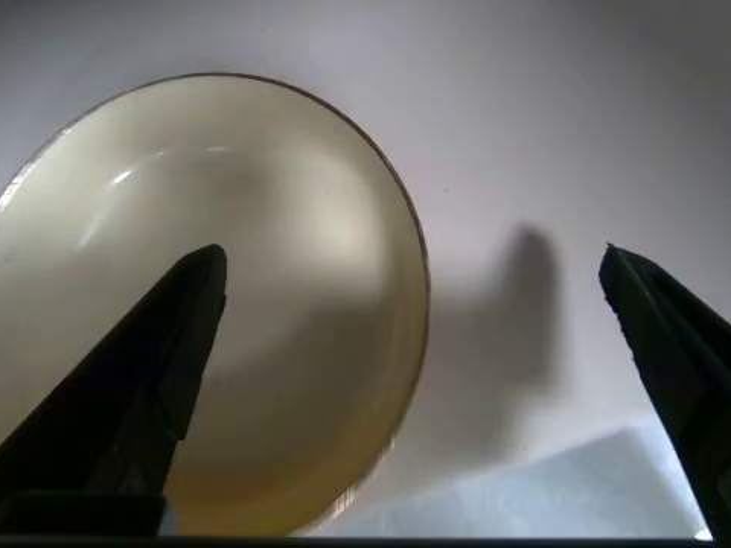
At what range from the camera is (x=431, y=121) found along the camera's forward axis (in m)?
0.160

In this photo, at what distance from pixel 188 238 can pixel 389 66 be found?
0.288 ft

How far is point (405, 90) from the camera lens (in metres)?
0.160

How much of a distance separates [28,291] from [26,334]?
14 mm

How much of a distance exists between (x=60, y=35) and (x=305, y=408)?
0.163 meters

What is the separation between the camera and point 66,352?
163 mm

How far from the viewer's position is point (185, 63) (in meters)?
0.174

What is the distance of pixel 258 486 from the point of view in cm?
14.2

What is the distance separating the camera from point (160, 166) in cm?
17.1

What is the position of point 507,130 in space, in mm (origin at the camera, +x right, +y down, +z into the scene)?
(46, -47, 160)

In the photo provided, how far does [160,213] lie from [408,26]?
0.103 metres

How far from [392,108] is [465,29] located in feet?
0.114

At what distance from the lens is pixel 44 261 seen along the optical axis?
16.4 cm

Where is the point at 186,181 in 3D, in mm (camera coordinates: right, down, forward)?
(-61, -31, 171)

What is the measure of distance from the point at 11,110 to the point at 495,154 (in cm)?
17.4

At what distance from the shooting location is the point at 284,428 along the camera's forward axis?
151 millimetres

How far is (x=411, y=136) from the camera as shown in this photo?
160mm

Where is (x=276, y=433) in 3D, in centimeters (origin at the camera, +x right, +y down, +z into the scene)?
(-2.7, 4.8, 15.1)
